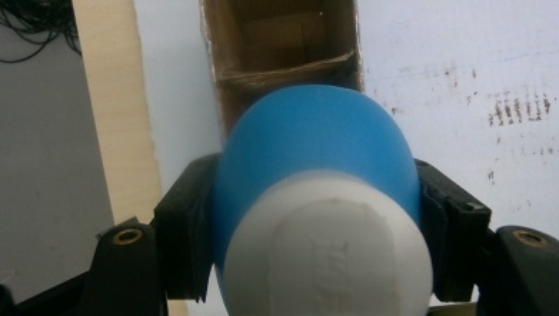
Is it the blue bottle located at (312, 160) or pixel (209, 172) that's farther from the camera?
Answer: Pixel (209, 172).
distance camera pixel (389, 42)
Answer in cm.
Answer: 37.1cm.
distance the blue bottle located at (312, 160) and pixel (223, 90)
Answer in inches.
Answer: 6.8in.
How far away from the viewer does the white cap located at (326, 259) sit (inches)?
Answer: 2.3in.
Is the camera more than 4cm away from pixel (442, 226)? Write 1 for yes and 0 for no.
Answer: 1
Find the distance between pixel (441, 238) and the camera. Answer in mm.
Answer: 79mm.
